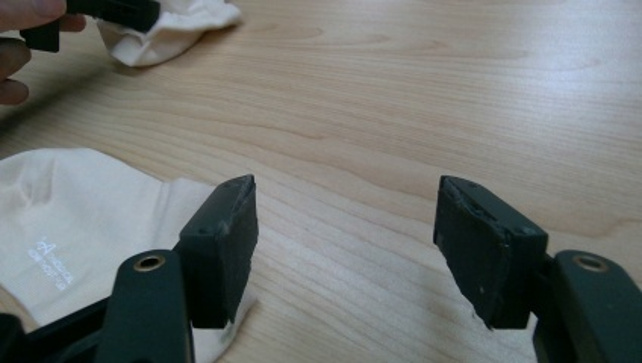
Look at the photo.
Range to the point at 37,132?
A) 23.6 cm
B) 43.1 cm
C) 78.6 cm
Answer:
A
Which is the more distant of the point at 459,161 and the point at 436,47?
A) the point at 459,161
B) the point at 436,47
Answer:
B
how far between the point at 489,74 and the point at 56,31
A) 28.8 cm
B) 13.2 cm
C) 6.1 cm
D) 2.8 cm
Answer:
A
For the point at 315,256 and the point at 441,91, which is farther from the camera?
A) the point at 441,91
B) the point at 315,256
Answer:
A
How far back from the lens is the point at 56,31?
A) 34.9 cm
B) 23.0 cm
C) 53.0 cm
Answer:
B
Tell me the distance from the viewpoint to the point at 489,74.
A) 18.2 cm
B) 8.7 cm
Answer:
A
